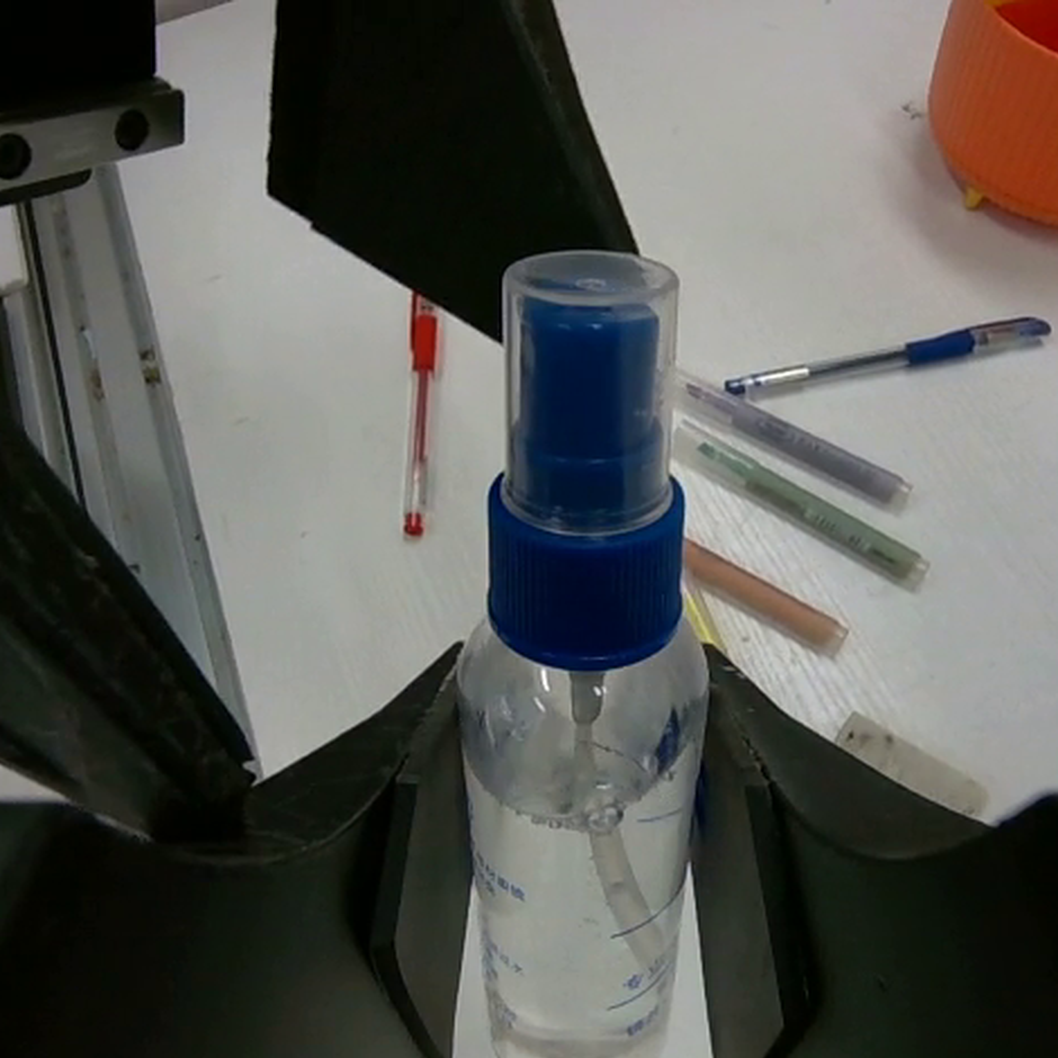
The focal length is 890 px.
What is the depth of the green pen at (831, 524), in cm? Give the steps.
Real span ≈ 11.1 cm
Endpoints: (687, 441), (921, 576)
Apparent span = √((921 - 687)² + (576 - 441)²) = 270 px
Distance from the camera = focal length × real span / apparent span = 890 × 11.1 / 270 = 36.6 cm
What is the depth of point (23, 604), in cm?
6.0
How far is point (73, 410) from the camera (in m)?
0.426
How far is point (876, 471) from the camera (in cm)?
36.9
